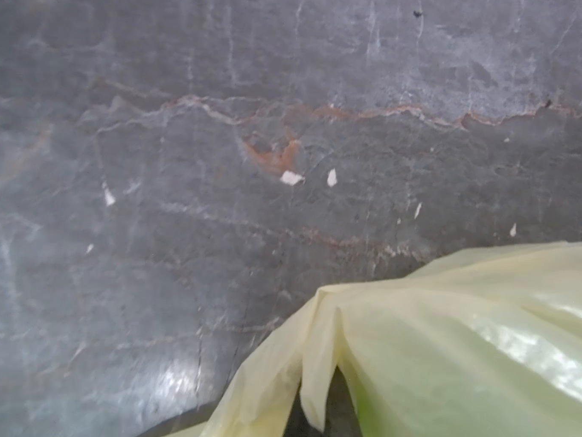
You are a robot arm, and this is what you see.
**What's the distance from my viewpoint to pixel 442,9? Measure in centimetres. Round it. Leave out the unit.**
10

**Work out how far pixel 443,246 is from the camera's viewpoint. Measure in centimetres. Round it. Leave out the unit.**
10

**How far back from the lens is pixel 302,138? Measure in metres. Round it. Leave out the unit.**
0.10

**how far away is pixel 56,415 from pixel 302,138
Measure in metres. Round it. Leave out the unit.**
0.12

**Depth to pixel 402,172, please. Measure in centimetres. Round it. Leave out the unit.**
10

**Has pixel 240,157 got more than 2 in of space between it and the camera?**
Yes

